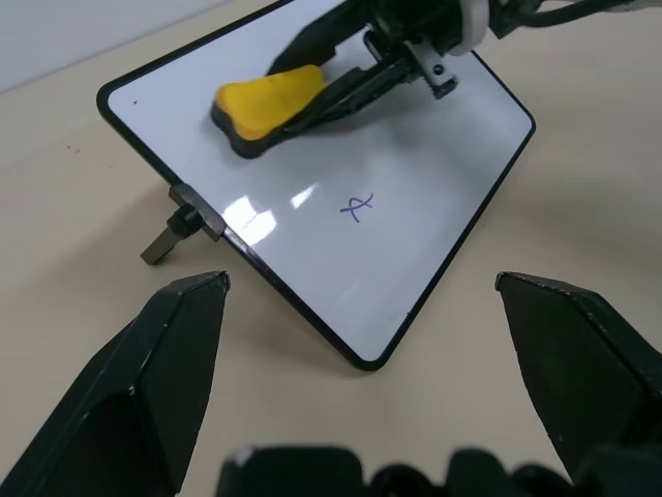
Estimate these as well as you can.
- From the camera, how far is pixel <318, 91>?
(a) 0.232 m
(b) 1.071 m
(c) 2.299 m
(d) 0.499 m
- a
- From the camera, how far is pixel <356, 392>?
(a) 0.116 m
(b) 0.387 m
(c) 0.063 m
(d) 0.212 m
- d
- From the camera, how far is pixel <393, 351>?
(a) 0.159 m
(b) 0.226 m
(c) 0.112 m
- b
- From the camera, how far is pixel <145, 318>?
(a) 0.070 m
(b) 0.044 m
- a
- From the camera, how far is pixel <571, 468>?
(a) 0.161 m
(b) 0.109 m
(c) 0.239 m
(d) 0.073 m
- d
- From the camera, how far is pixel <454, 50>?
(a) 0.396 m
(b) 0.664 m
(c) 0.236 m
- c
